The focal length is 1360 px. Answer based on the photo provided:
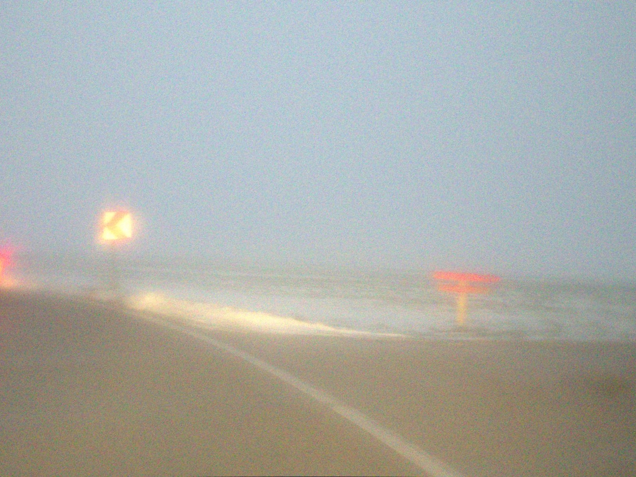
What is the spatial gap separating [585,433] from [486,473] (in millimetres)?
1685

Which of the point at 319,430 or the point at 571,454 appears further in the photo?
the point at 319,430

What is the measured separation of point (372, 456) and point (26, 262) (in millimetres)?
13687

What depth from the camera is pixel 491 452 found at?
9.19m

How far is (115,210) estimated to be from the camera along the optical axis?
25.0 meters

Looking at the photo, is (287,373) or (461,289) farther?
(461,289)

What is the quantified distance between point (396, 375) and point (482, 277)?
9176 mm

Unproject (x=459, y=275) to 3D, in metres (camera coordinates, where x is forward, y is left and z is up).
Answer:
(22.31, -2.32, -0.60)

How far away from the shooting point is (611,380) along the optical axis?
1309 centimetres

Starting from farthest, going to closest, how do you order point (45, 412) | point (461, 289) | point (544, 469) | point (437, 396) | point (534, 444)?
1. point (461, 289)
2. point (437, 396)
3. point (45, 412)
4. point (534, 444)
5. point (544, 469)

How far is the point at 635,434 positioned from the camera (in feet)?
32.8

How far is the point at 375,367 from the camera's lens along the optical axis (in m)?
14.2

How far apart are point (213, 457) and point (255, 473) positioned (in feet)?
1.95

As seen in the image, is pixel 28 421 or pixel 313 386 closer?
pixel 28 421

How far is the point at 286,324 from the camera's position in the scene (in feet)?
62.2

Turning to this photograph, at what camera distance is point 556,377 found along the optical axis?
44.5 ft

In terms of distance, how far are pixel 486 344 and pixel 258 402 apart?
902 centimetres

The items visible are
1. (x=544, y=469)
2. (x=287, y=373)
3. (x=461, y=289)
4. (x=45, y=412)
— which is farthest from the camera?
(x=461, y=289)

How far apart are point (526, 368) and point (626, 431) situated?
399cm

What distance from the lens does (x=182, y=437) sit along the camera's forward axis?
9.79 metres

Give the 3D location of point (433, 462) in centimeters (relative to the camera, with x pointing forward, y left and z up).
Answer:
(881, -75, -144)

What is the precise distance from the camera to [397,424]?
409 inches

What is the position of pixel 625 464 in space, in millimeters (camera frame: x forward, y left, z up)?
(8817, -1979, -1443)
